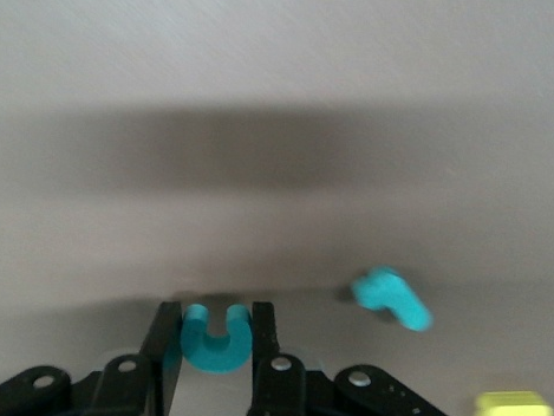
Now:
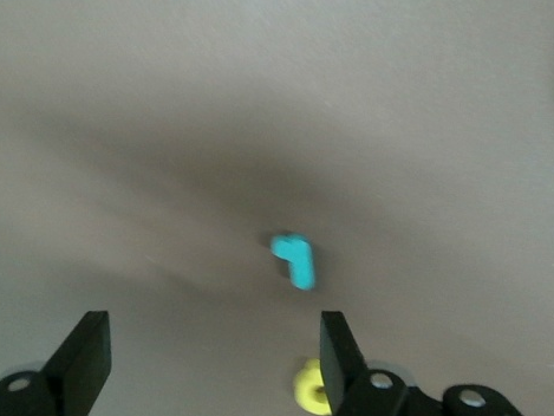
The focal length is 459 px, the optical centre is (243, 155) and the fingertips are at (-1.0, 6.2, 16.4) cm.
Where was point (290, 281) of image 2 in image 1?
[401, 326]
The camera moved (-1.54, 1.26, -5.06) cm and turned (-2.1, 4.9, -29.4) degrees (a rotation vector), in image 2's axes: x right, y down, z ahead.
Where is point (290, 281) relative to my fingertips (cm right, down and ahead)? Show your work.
In image 1: (401, 326)
Lens distortion: small
Corrected for the turn = (401, 326) rotated by (2.1, -4.9, 29.4) degrees = (262, 349)
Parallax in y = 349 − 281 = 68 px
Pixels from centre = 349 − 155 = 194 px
Depth = (focal length × move down − pixels from centre × move ahead) / parallax = (459 × 1.26 − 194 × (-5.06)) / 68 = (578.34 − (-981.64)) / 68 = 1559.98 / 68 = 22.9 cm
Right of the camera = (x − centre x) × depth / focal length = (290 − 243) × 22.9 / 459 = 2.3 cm
Down from the camera = (y − centre y) × depth / focal length = (281 − 155) × 22.9 / 459 = 6.3 cm
From the fingertips = (right, down, depth) − fingertips = (2.3, 6.3, 22.9) − (-1.0, 6.2, 16.4) = (3.3, 0.1, 6.5) cm
Between the fingers? no
